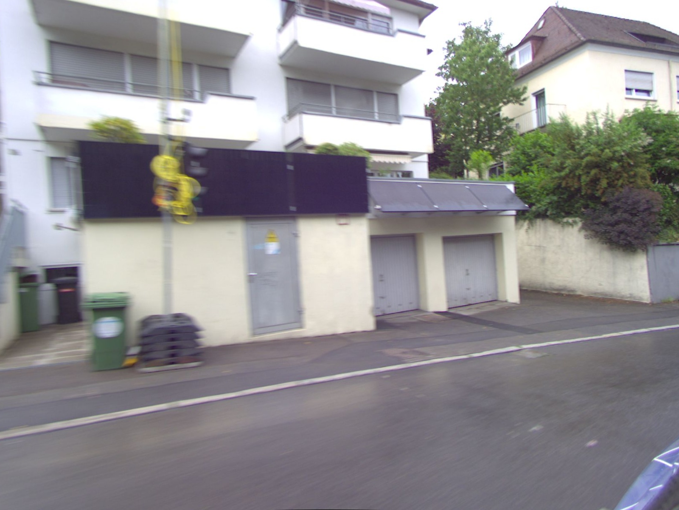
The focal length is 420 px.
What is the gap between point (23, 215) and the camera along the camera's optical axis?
31.2ft

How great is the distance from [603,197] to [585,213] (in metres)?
0.77

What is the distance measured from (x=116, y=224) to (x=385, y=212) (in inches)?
247

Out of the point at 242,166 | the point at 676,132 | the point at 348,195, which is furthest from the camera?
the point at 676,132

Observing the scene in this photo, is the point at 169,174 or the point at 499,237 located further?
the point at 499,237

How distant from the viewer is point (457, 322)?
983 cm

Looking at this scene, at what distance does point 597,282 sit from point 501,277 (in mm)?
3810

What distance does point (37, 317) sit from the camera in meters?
9.77

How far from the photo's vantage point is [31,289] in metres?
8.84

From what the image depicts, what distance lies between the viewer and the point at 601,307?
11.8m

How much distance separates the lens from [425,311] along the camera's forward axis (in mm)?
11113

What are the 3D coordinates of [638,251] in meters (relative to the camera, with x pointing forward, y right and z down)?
(13.23, 9.23, -0.11)

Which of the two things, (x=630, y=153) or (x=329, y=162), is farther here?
(x=630, y=153)

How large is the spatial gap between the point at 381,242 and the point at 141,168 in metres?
6.21

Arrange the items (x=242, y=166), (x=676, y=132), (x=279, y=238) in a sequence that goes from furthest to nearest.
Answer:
1. (x=676, y=132)
2. (x=279, y=238)
3. (x=242, y=166)

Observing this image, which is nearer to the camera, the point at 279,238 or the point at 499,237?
the point at 279,238

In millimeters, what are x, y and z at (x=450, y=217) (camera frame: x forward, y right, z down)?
(11786, 3085, -1001)

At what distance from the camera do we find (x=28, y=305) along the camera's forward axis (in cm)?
879

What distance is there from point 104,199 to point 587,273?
14649mm

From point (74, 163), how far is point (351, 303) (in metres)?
5.38

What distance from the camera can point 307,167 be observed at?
8027mm

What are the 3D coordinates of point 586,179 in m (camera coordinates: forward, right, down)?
(13.89, 8.03, -2.37)

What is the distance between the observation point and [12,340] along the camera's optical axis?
7.61 m
